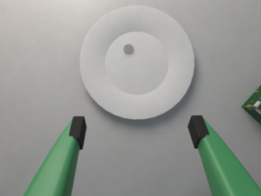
Q: what depth is the plate seen at (140,71) at
I need it in cm. Reply in plain English.
A: Looks like 36.5 cm.
Q: Depth reading at the coin seen at (128,49), in cm? Reply in plain English.
A: Looks like 36.3 cm.
Q: distance from camera to point (47,111), in cm? Reply in plain English.
A: Point (47,111) sits about 35.9 cm away.
Q: Camera distance of point (149,123), in cm? Reply in plain English.
A: About 36.6 cm.
Q: What distance is point (60,78) from the camera at, in cm? Reply in plain English.
A: Looks like 36.2 cm.
